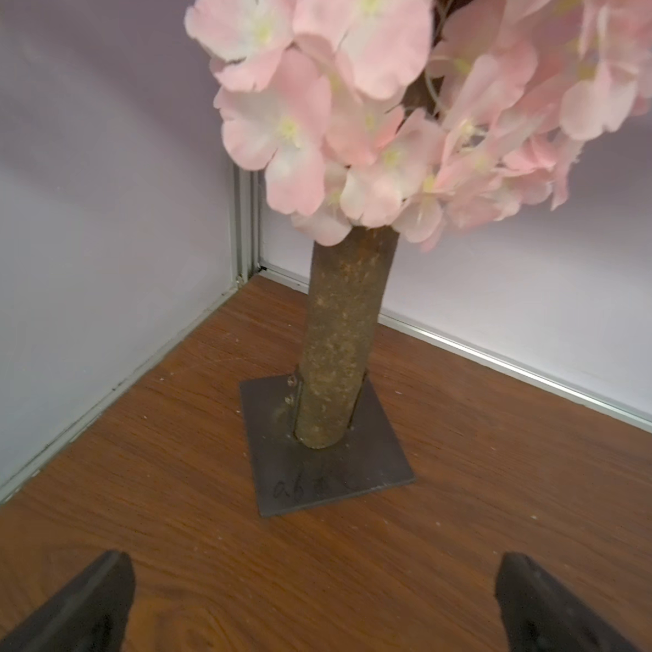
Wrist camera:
**Along the approach direction, how far must the gripper still advance to reach the dark base plate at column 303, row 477?**
around 17.3cm

